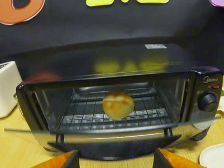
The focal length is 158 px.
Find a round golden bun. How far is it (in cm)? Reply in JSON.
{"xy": [118, 105], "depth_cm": 32.5}
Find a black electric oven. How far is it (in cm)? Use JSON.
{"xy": [207, 81], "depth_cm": 21.5}
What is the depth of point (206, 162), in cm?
25.6
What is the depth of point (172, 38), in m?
0.60
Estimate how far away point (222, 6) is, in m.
0.52
